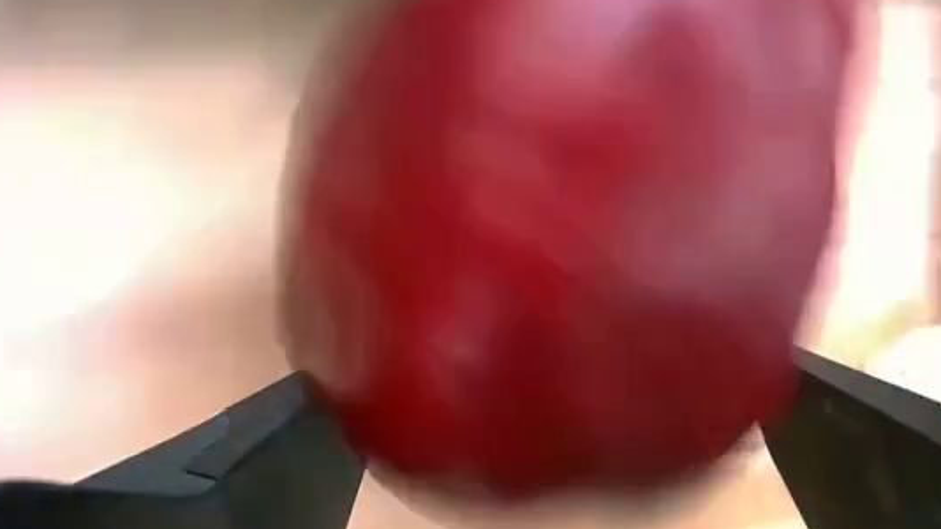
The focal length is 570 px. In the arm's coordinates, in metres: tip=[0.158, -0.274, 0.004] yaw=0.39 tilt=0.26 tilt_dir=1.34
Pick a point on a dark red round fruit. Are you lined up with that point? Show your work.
Dark red round fruit: pixel (564, 212)
Going straight down, the gripper lands at: (577, 363)
Error right in the image ≈ -0.011 m
Error up in the image ≈ 0.031 m
Image right, in the arm's axes = (cos(yaw), sin(yaw)) = (cos(0.39), sin(0.39)) = (0.925, 0.380)
Image up, in the arm's axes = (-sin(yaw), cos(yaw)) = (-0.380, 0.925)
Move = error right * image right + error up * image up = -0.011 * (0.925, 0.380) + 0.031 * (-0.380, 0.925) = (-0.022, 0.024) m
New position = tip + move = (0.158, -0.274) + (-0.022, 0.024) = (0.136, -0.250) m
Length of the move = sqrt((-0.022)^2 + 0.024^2) = 0.033 m
Lined up (within 0.02 m)? 0.033 >= 0.02, so no
